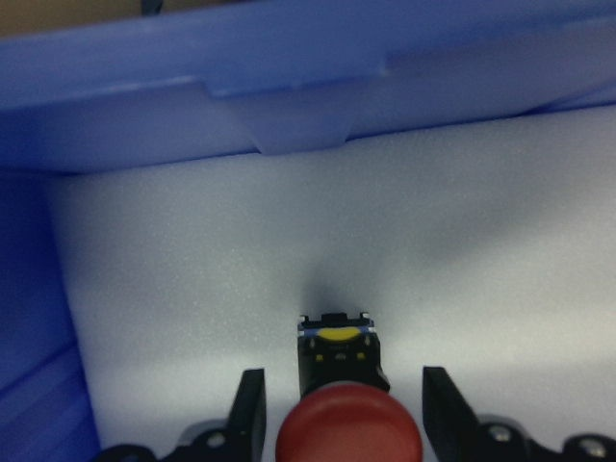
From the fingertips, the distance to the red button at (346, 427) comes to 4.7 centimetres.
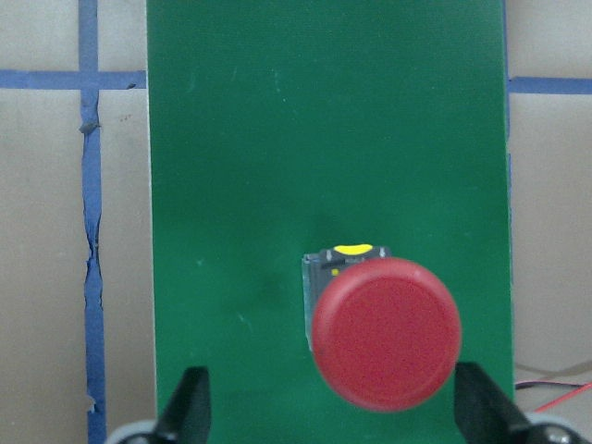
From the fingertips, the distance to the red cap comes to 3.6 centimetres.
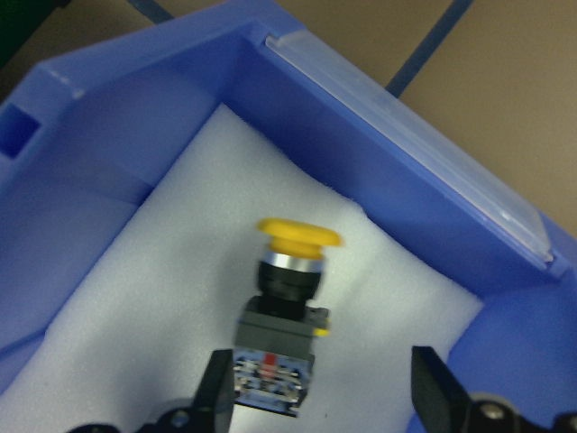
From the fingertips, the distance to the yellow-capped button at (286, 289) comes to 3.5 centimetres.
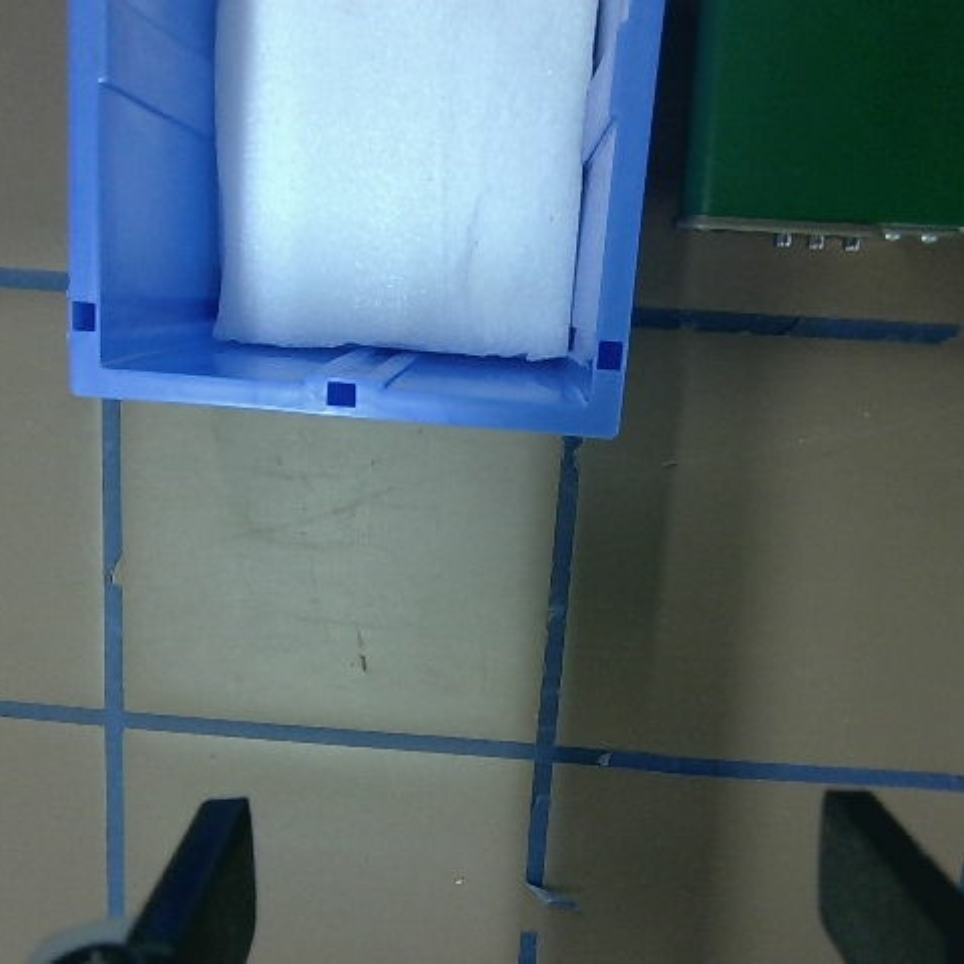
From the fingertips, the distance to the white foam liner at (402, 169) comes to 33.0 centimetres.
